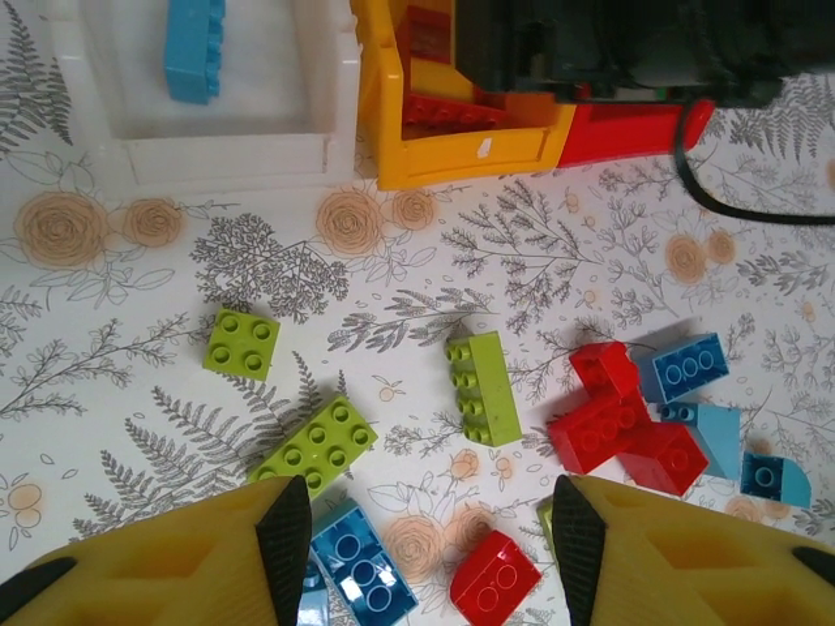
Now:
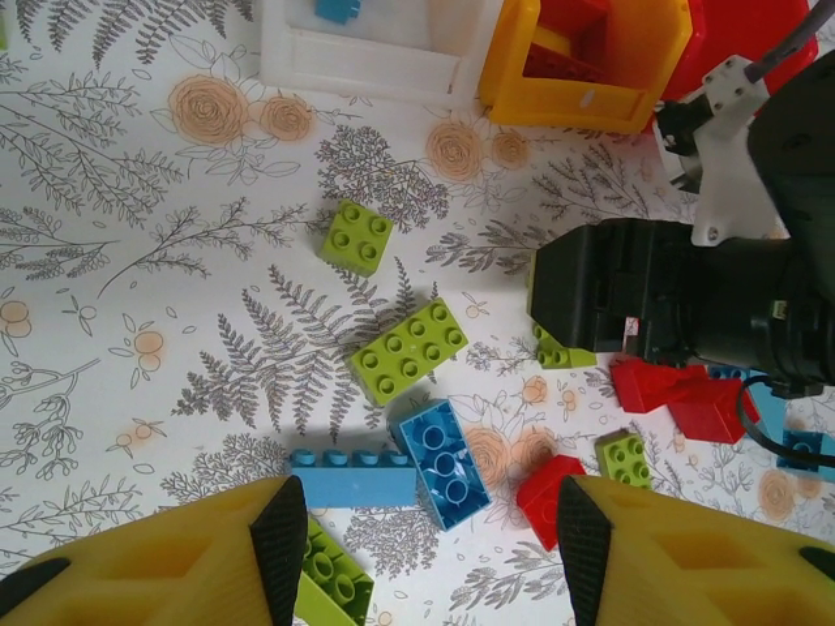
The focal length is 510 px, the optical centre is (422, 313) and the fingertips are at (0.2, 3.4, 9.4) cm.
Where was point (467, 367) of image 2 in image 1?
[386, 454]
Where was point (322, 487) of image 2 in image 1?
out of view
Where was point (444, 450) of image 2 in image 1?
[360, 558]
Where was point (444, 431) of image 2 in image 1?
[358, 538]
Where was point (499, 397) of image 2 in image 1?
[425, 479]
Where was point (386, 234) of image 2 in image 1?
[272, 338]
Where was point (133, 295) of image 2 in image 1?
[1, 449]
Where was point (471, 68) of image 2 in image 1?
[342, 143]
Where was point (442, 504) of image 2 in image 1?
[365, 614]
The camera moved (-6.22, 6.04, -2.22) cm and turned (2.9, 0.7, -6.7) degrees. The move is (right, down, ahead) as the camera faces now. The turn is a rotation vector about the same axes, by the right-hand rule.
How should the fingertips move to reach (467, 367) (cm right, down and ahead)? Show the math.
Match in image 1: (386, 454)
Lens distortion: small
With the camera's turn undone = (386, 454) rotated by (-2.9, -0.7, 6.7) degrees = (361, 477)
Parallax in y = 477 - 367 = 110 px
Pixels from centre = 477 - 313 = 164 px
Depth = (focal length * move down - pixels from centre * move ahead) / parallax = (510 * 6.04 - 164 * (-2.22)) / 110 = (3080.4 - (-364.08)) / 110 = 3444.48 / 110 = 31.3 cm
Right of the camera = (x - centre x) * depth / focal length = (467 - 422) * 31.3 / 510 = 2.8 cm
Down from the camera = (y - centre y) * depth / focal length = (367 - 313) * 31.3 / 510 = 3.3 cm
From the fingertips = (right, down, depth) - fingertips = (2.8, 3.3, 31.3) - (0.2, 3.4, 9.4) = (2.6, -0.1, 21.9) cm
Between the fingers? no
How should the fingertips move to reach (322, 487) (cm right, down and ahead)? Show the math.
Match in image 1: out of view, so can't triangulate
Depth ≈ 24.2 cm
Right of the camera = (x - centre x) * depth / focal length = (322 - 422) * 24.2 / 510 = -4.7 cm
Down from the camera = (y - centre y) * depth / focal length = (487 - 313) * 24.2 / 510 = 8.3 cm
From the fingertips = (right, down, depth) - fingertips = (-4.7, 8.3, 24.2) - (0.2, 3.4, 9.4) = (-4.9, 4.9, 14.8) cm
Between the fingers? no
